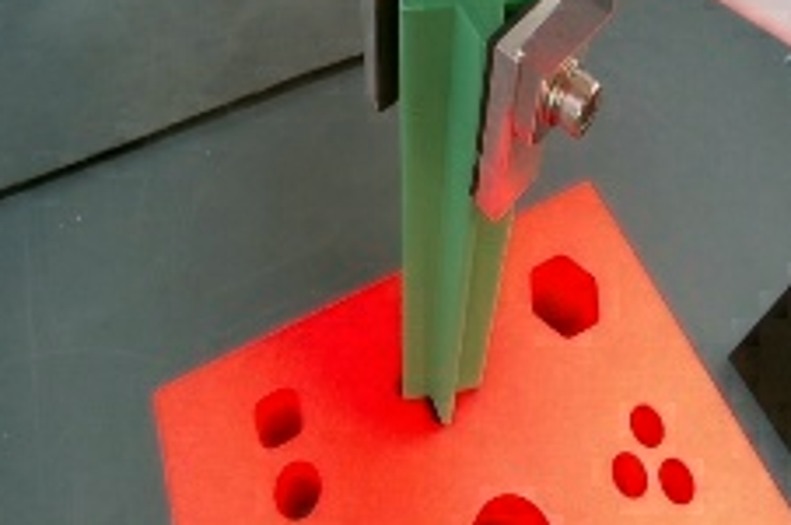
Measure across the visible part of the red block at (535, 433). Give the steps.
Physical span: about 24.7 cm
Opposite edges: (162, 433), (740, 433)
Span in the image = 740 - 162 = 578 px
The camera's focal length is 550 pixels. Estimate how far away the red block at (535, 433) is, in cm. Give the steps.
Distance from the camera = focal length * physical span / span in the image = 550 * 24.7 / 578 = 23.5 cm
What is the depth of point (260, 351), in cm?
24.6
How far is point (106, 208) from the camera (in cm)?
33.8
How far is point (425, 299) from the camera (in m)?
0.183
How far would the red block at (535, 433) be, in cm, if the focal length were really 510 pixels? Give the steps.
Distance from the camera = focal length * physical span / span in the image = 510 * 24.7 / 578 = 21.8 cm
